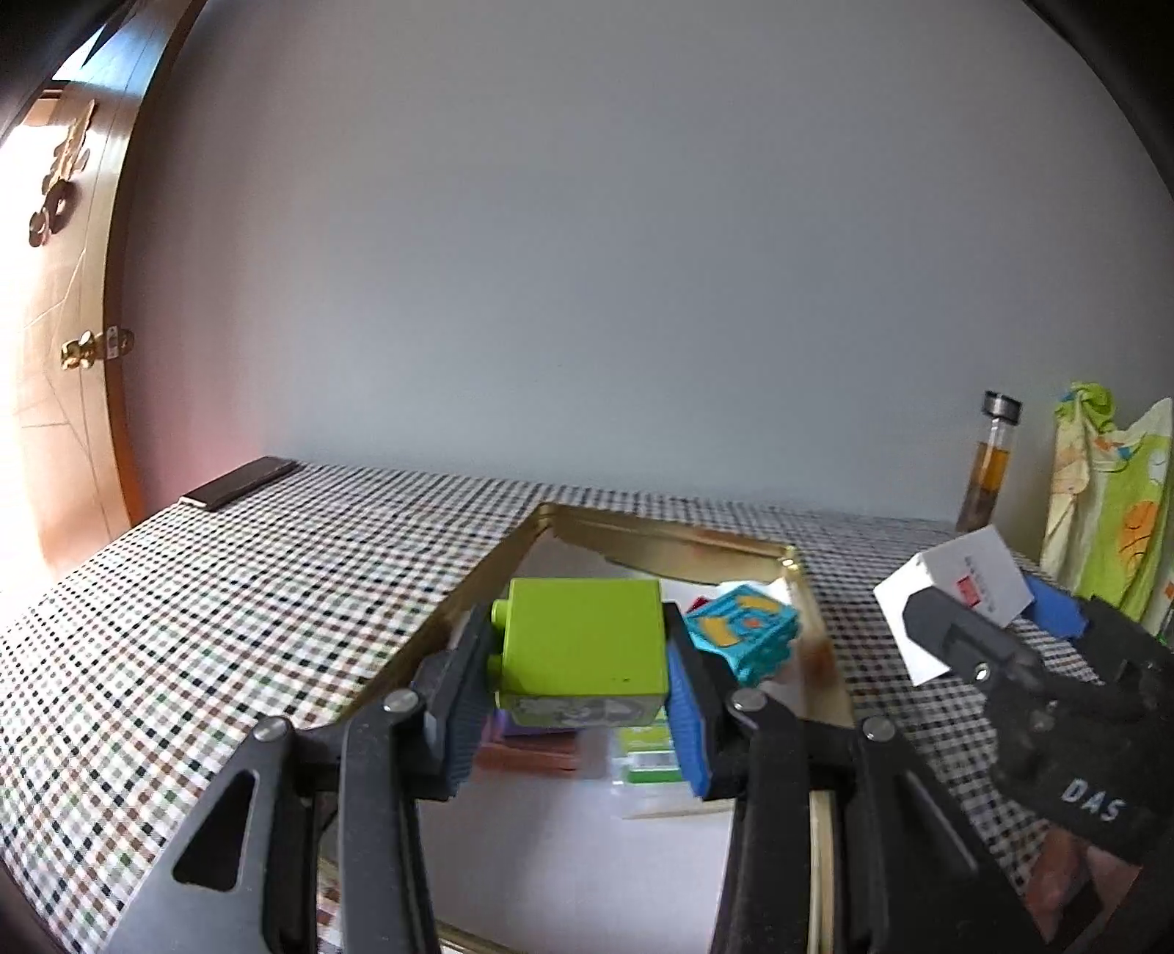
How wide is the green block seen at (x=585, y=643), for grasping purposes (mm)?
Roughly 37 millimeters

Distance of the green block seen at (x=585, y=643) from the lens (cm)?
Roughly 9.9 centimeters

